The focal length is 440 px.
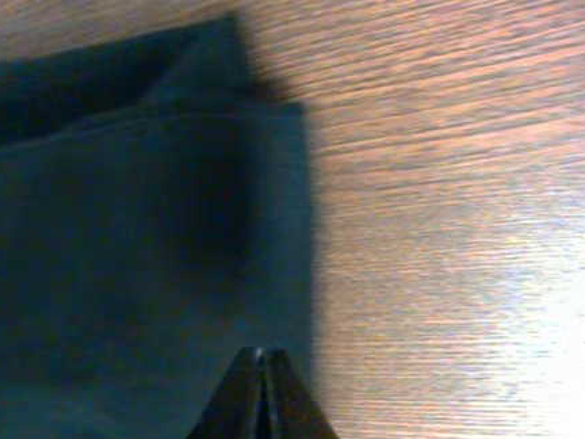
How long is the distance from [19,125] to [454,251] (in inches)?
7.67

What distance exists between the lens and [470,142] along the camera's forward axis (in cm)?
15.0

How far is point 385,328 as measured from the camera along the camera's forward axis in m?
0.172

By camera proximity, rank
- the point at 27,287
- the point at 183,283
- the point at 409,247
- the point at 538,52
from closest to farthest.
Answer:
the point at 538,52 < the point at 409,247 < the point at 183,283 < the point at 27,287

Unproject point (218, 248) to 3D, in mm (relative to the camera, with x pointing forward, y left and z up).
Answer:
(178, 30, -12)

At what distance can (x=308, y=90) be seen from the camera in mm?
159

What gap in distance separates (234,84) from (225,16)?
25 mm

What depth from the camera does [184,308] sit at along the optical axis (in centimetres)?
18.8

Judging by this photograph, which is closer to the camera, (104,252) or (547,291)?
(547,291)

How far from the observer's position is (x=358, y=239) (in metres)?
0.167

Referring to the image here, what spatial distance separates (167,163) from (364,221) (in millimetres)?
82

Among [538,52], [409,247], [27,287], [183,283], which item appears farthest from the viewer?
[27,287]

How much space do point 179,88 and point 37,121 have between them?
0.075 meters

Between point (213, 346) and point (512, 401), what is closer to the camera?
point (512, 401)

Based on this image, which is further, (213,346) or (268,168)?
(213,346)

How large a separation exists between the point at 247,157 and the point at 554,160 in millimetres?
103

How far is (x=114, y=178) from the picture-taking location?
0.185m

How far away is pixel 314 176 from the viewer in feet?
0.543

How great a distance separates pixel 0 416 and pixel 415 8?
0.924ft

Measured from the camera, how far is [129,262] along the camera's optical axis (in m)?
0.191

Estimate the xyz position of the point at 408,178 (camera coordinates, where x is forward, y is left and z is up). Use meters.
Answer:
(0.157, -0.040, 0.015)

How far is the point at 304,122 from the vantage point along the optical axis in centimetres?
16.2

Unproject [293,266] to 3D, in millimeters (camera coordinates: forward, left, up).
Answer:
(174, 0, -18)
